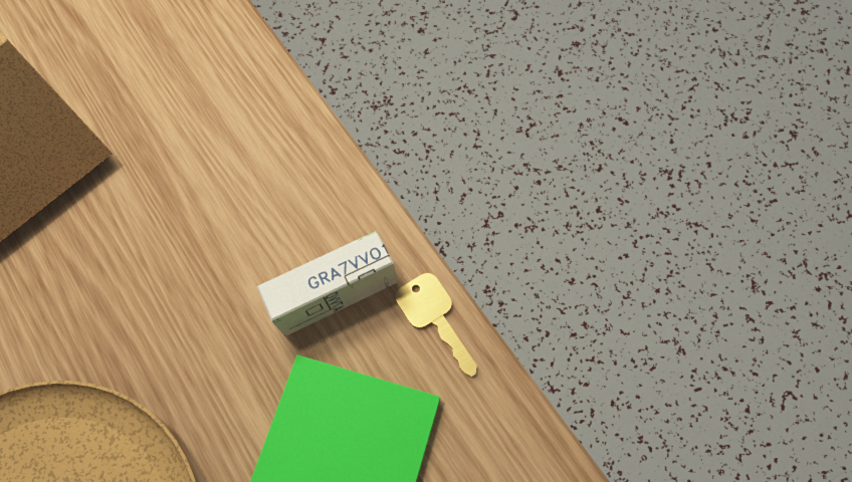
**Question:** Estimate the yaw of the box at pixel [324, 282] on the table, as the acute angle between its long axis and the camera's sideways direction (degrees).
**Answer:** 26 degrees

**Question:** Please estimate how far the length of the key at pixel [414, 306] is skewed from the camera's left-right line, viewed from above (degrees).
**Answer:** 57 degrees

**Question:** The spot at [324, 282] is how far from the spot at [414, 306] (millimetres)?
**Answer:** 46 mm

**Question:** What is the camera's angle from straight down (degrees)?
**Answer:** 22 degrees

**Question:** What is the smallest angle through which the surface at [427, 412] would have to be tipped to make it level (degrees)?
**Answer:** 0 degrees

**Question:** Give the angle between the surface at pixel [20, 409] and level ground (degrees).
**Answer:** 24 degrees

